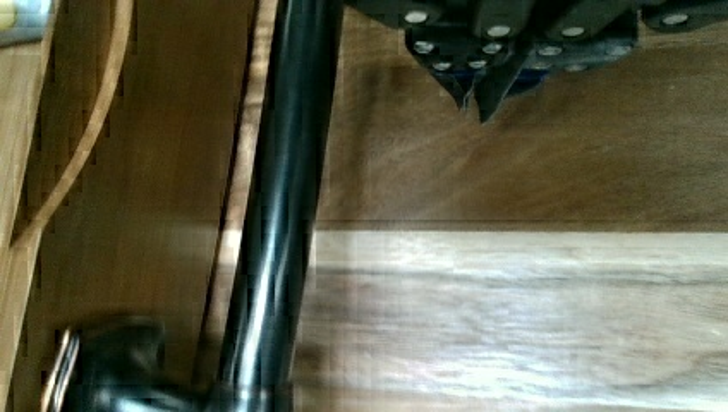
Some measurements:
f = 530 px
sensor-to-black bar near (287, 172) distance (centimetres) = 16.1
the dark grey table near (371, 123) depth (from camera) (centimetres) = no dark grey table visible
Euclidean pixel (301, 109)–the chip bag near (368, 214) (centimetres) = chip bag not found
depth at pixel (306, 321) (centimetres) = 22.2
